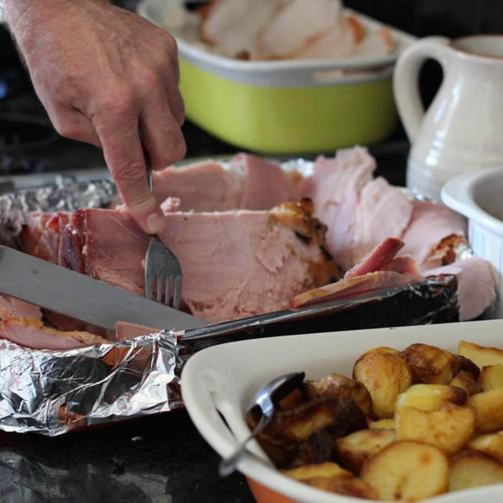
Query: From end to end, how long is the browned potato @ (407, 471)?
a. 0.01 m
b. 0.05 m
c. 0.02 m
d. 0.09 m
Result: b
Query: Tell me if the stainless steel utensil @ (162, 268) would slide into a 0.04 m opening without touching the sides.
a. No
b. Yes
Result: b
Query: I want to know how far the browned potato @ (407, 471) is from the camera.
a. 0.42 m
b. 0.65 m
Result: b
